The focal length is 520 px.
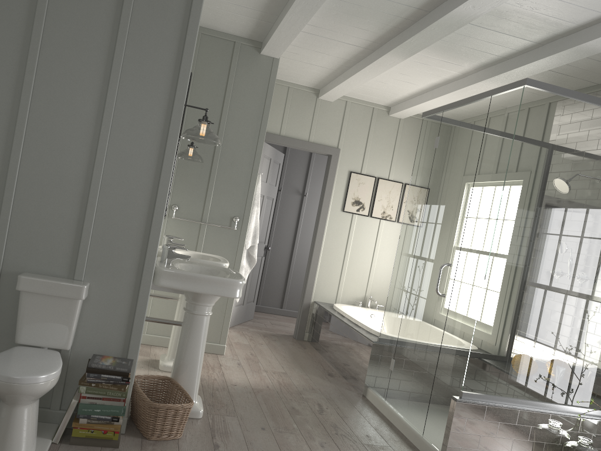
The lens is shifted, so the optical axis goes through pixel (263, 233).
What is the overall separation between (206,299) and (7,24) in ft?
5.91

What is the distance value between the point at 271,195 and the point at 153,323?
2389 mm

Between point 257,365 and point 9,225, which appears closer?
point 9,225

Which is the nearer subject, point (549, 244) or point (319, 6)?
point (549, 244)

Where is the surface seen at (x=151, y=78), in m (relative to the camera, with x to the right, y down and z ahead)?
(-0.59, -0.81, 2.70)

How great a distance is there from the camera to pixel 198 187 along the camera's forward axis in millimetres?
4531

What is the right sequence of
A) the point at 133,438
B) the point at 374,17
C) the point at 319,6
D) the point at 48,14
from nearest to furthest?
the point at 48,14 < the point at 133,438 < the point at 319,6 < the point at 374,17

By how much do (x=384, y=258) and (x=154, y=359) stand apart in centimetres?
300

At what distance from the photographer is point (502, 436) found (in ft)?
10.1

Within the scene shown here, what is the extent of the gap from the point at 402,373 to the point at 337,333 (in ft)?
4.16

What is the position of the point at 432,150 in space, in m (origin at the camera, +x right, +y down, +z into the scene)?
(1.28, -0.63, 3.94)

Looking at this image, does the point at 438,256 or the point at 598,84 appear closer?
the point at 438,256

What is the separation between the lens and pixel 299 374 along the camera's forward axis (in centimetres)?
451

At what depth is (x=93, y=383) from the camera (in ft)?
8.44

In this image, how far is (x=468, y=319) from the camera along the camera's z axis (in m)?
3.12

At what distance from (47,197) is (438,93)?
367 centimetres

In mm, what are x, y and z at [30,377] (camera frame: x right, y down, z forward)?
(-993, 613, 2206)

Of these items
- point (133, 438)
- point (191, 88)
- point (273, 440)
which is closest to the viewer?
point (133, 438)

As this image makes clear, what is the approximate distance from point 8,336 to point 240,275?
1.34 metres

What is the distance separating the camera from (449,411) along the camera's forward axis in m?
3.06

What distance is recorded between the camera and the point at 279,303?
7.16 m

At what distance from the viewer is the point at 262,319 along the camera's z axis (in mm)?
6617

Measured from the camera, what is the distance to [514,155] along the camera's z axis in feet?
9.92
